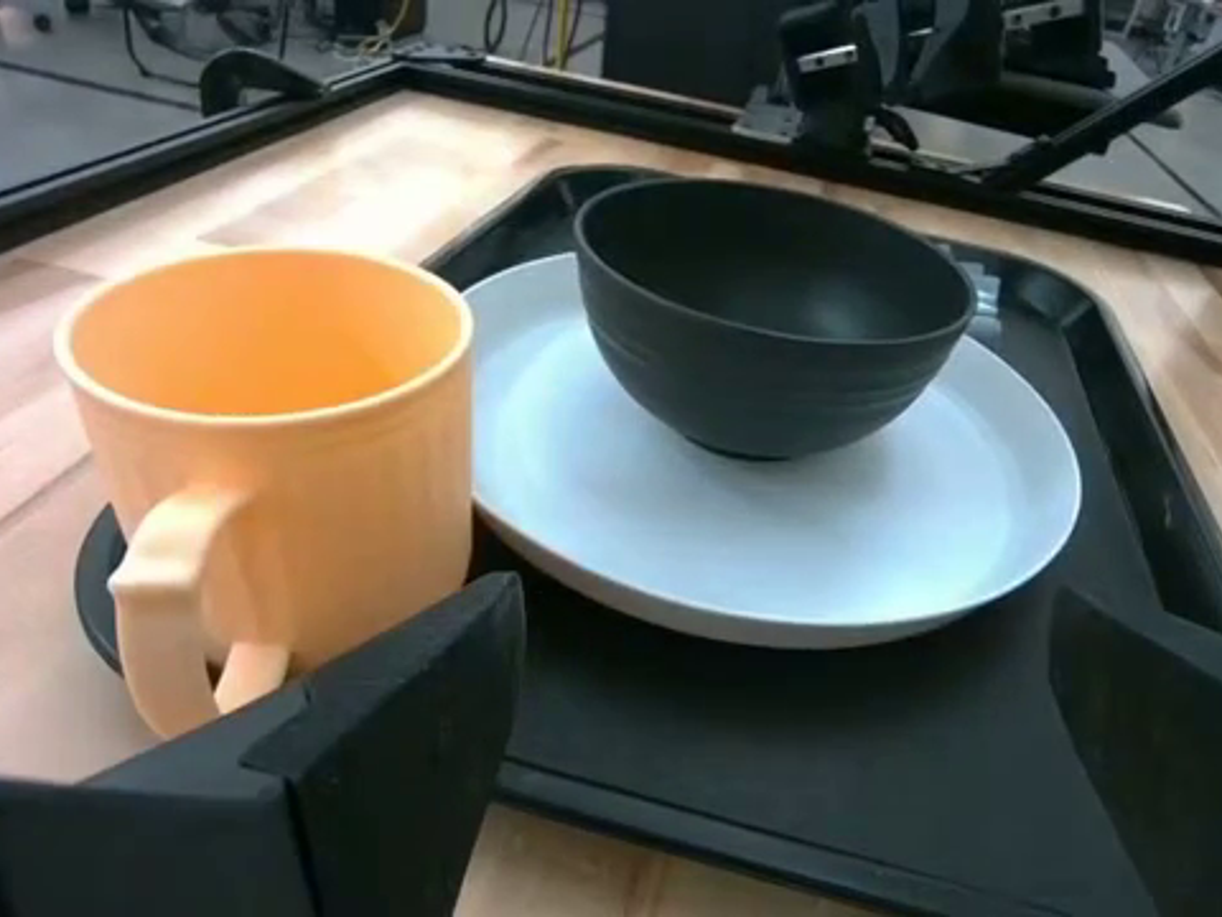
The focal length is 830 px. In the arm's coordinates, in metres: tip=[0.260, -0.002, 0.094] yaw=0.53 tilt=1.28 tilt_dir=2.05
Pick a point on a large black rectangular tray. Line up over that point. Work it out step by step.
Large black rectangular tray: at (961, 739)
Where the gripper would land: below the image
Gap right in the image ≈ 0.094 m
Gap up in the image ≈ 0.086 m
Image right, in the arm's axes = (cos(yaw), sin(yaw)) = (cos(0.53), sin(0.53)) = (0.863, 0.506)
Image up, in the arm's axes = (-sin(yaw), cos(yaw)) = (-0.506, 0.863)
Move = gap right × image right + gap up × image up = 0.094 × (0.863, 0.506) + 0.086 × (-0.506, 0.863) = (0.038, 0.122) m
Target = tip + move = (0.260, -0.002) + (0.038, 0.122) = (0.298, 0.120) m
Distance to move = √(0.038² + 0.122²) = 0.128 m
Lined up before moving (within 0.02 m)? 0.128 ≥ 0.02, so no
